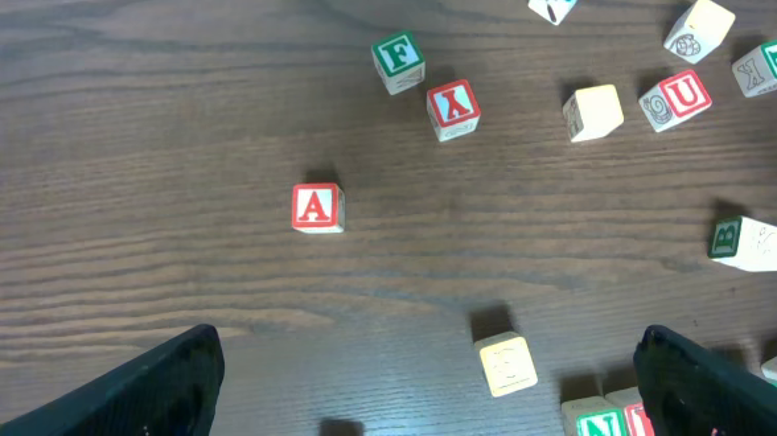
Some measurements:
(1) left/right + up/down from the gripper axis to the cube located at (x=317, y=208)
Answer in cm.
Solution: Go 7.2 cm to the left and 6.0 cm down.
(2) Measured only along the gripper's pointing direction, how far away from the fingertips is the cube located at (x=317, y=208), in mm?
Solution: 184 mm forward.
